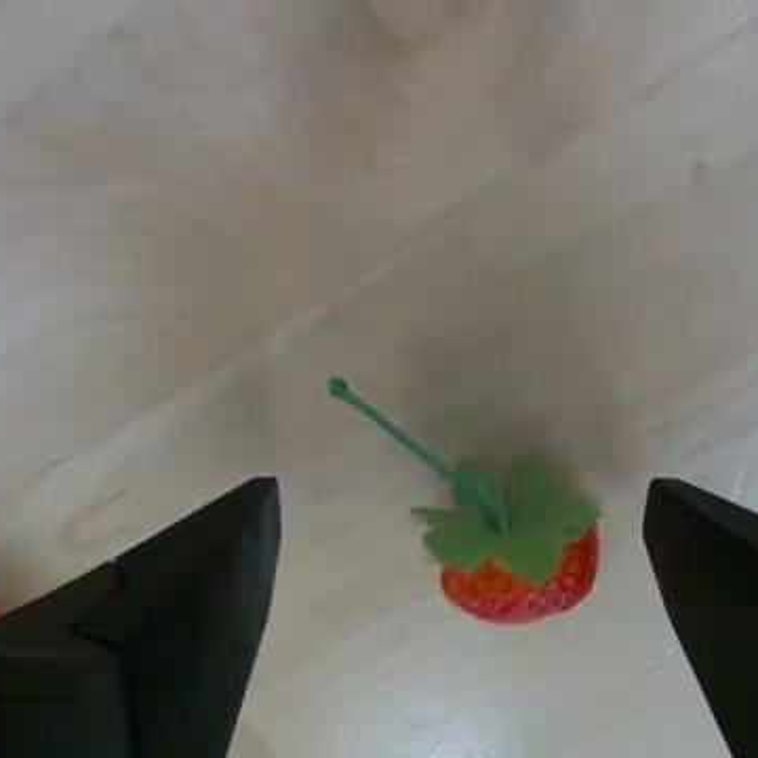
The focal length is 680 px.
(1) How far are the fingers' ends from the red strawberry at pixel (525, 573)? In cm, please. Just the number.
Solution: 1.6
